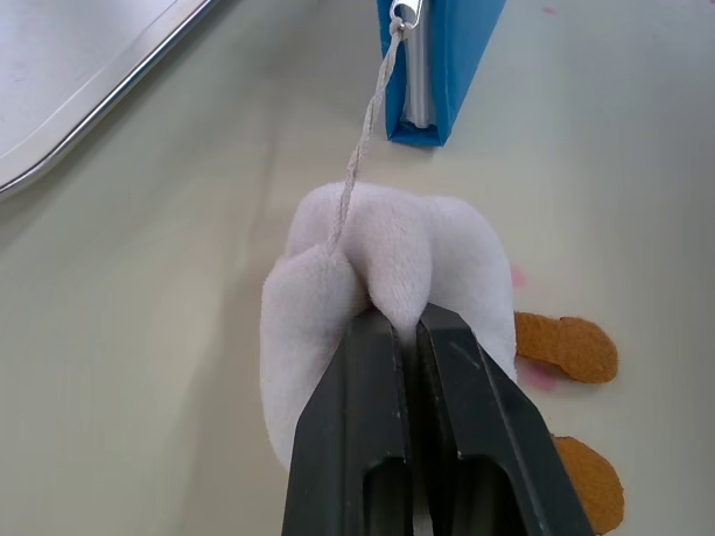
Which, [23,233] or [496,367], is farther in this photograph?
[23,233]

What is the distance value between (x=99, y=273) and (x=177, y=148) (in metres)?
0.05

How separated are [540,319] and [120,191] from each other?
0.13 metres

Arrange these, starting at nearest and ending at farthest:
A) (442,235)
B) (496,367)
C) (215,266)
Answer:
1. (496,367)
2. (442,235)
3. (215,266)

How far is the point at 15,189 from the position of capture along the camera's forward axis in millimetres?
132

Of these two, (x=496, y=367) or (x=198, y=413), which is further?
(x=198, y=413)

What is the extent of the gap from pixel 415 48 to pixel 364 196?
62 mm

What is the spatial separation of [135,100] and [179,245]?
69 millimetres

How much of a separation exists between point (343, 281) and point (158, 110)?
0.12 metres

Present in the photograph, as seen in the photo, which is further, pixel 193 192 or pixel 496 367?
pixel 193 192

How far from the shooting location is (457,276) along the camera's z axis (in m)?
0.10

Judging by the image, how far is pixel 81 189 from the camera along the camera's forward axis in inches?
5.71

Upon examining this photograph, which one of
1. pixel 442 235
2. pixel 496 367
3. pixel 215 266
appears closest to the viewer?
pixel 496 367

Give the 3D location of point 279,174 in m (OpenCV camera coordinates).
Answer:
(-0.026, -0.031, 0.152)

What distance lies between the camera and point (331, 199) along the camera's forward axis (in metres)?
0.10

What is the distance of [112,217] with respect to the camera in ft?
0.46

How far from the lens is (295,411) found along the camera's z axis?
0.280 ft

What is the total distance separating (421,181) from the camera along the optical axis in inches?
6.06

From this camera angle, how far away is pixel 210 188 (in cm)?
14.8

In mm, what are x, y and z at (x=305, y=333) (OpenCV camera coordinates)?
(-10, 13, 87)

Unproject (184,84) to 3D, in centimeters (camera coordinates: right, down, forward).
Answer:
(-6.5, -6.9, 17.3)

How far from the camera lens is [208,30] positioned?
0.618 ft
